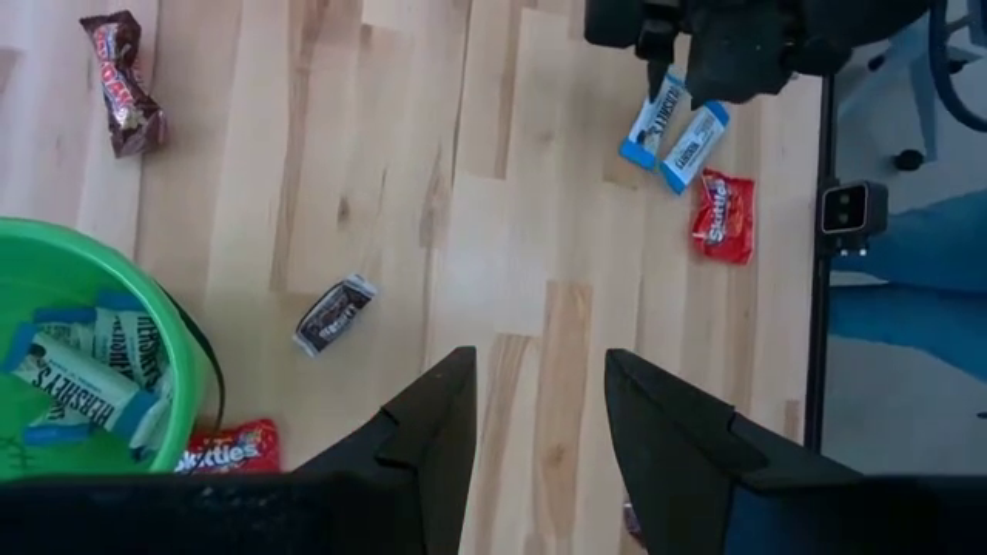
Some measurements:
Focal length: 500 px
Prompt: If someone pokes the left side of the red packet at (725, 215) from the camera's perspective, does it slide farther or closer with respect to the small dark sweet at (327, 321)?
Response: farther

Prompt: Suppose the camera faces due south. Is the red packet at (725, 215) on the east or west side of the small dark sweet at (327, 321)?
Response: west

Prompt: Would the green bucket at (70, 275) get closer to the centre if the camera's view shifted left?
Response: yes

